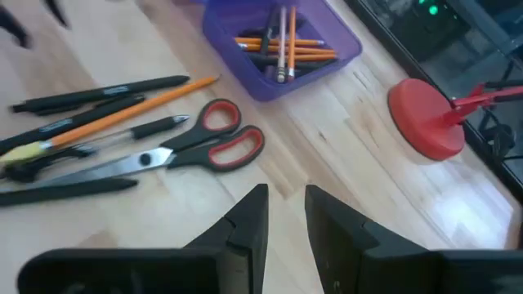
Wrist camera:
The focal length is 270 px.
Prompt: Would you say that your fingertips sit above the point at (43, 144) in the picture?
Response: No.

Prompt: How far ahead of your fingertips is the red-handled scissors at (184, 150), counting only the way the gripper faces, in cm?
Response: 13.0 centimetres or so.

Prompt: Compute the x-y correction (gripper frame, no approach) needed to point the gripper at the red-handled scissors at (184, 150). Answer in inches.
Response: Move 3.3 inches left and 1.2 inches down.

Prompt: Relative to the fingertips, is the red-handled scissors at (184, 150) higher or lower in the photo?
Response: The red-handled scissors at (184, 150) is higher in the photo.

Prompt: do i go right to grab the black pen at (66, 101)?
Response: no

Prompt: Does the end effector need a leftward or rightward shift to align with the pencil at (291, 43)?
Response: The pencil at (291, 43)? right.

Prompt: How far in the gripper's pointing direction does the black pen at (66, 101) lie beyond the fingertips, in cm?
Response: It's 11.7 centimetres.

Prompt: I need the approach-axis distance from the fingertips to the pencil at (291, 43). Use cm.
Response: About 26.6 centimetres.

